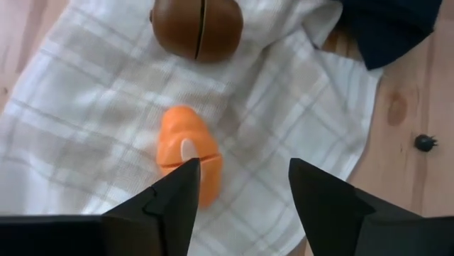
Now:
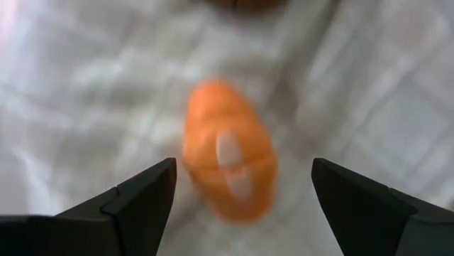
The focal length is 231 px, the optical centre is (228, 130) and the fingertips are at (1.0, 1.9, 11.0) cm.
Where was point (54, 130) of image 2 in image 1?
[58, 138]
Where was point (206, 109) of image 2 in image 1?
[174, 125]
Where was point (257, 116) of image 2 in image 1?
[210, 131]
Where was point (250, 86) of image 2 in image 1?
[206, 110]
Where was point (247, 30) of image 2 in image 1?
[205, 73]
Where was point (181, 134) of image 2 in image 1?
[155, 142]
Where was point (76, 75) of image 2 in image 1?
[78, 98]
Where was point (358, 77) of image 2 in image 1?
[278, 107]
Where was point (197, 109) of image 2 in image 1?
[168, 125]
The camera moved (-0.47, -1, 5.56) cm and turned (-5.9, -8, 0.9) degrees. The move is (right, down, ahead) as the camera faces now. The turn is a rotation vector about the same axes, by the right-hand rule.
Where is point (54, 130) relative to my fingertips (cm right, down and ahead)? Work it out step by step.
Match in image 1: (58, 138)
Lens distortion: small
Without the rotation = (58, 138) rotated by (5.9, 8, -0.9) degrees = (103, 117)
Disparity in x = 103 - 54 = 49 px
Pixels from centre = 103 - 228 = -125 px
Depth = (focal length × move right - pixels from centre × move ahead) / disparity = (231 × (-0.47) - (-125) × 5.56) / 49 = (-108.57 - (-695)) / 49 = 586.43 / 49 = 12.0 cm
Right of the camera = (x - centre x) × depth / focal length = (54 - 228) × 12.0 / 231 = -9.0 cm
Down from the camera = (y - centre y) × depth / focal length = (130 - 130) × 12.0 / 231 = 0.0 cm
Offset = (right, down, depth) - fingertips = (-9.0, 0.0, 12.0) - (1.0, 1.9, 11.0) = (-10.0, -1.9, 1.0) cm
If I closed now, would that point be between the fingertips? no
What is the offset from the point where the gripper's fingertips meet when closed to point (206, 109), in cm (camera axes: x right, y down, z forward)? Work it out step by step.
Match in image 1: (174, 125)
Lens distortion: small
Without the rotation = (174, 125) rotated by (5.9, 8, -0.9) degrees = (207, 102)
Disparity in y = 102 - 109 = -7 px, too small to triangulate
Depth ≈ 10.3 cm
Right of the camera = (x - centre x) × depth / focal length = (206 - 228) × 10.3 / 231 = -1.0 cm
Down from the camera = (y - centre y) × depth / focal length = (109 - 130) × 10.3 / 231 = -0.9 cm
Offset = (right, down, depth) - fingertips = (-1.0, -0.9, 10.3) - (1.0, 1.9, 11.0) = (-2.0, -2.8, -0.7) cm
If I closed now, would that point be between the fingertips? no
